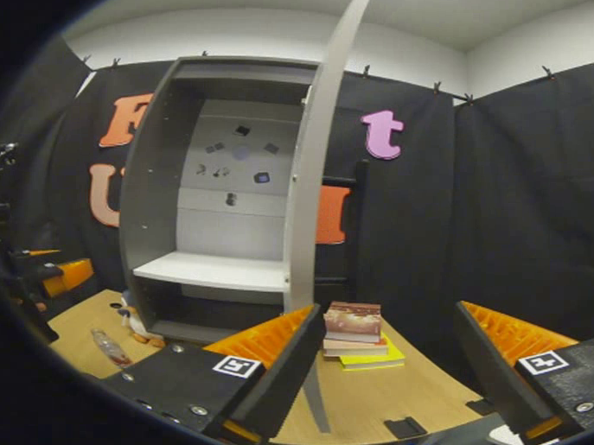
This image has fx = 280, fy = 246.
(1) If you measured straight from point (284, 113) to point (565, 170) with a ruler, what would you get (cm)? Reply in plain English.
Solution: A straight line from point (284, 113) to point (565, 170) would be 100.0 cm long.
(2) How far is the table located at (384, 395) from point (241, 97) (cm)? Reply in plain English.
Solution: The actual distance between the table located at (384, 395) and point (241, 97) is close to 98.5 cm.
(3) distance from camera to the table located at (384, 395) (cm)? Reply in plain English.
Solution: Relative to the camera, the table located at (384, 395) sits at a depth of 45.0 cm.
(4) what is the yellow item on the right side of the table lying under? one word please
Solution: books
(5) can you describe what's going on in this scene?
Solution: a robot gripper with orange fingers is reaching over a light wooden table with a grey cabinet and some other items on it. black curtains hang around the area, with big colourful letters stuck on them. the walls above the curtains are pale.
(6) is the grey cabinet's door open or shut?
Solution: it's open
(7) Checking: how far is point (271, 136) from my camera right now (cm)? Reply in plain English.
Solution: Point (271, 136) lies at roughly 88.6 cm from the camera.
